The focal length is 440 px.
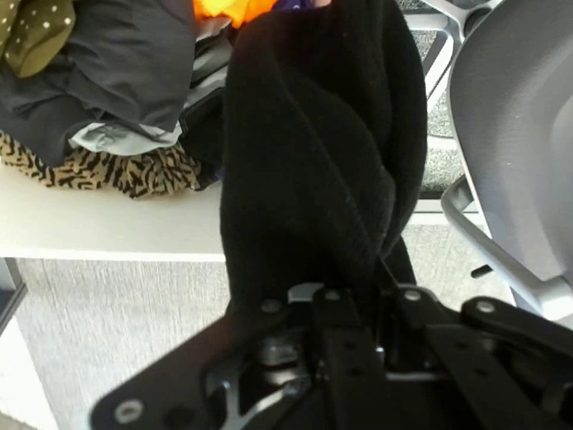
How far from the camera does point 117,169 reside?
0.455 metres

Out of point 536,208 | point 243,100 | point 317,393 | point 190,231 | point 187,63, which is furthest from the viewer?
point 190,231

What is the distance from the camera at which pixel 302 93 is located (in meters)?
0.141

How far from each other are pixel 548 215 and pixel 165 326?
150.6cm

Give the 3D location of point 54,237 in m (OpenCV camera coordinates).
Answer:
(-0.220, 0.021, 0.407)

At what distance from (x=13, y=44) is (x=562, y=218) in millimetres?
434

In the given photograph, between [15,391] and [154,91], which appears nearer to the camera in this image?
[154,91]

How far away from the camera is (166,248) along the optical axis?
0.409 meters

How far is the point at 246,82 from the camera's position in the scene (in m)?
0.138

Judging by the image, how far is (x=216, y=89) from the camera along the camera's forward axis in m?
0.409

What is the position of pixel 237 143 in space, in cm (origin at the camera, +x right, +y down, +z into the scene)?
(-1.6, -2.3, 13.8)

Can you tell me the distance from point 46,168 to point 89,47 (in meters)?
0.159

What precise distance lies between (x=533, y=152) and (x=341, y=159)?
21.7cm

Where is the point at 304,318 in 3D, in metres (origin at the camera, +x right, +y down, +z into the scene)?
(0.005, 0.029, 0.124)

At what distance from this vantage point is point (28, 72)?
1.211 feet

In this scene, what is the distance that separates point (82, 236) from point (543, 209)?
38.2 cm

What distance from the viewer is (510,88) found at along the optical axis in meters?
0.343

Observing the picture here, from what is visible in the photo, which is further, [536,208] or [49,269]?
[49,269]

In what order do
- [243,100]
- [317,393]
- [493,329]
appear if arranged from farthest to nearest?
[243,100], [493,329], [317,393]

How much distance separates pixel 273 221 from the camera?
0.456 feet

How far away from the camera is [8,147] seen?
455 mm

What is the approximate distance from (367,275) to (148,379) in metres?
0.075

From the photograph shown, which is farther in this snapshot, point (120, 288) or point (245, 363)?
point (120, 288)
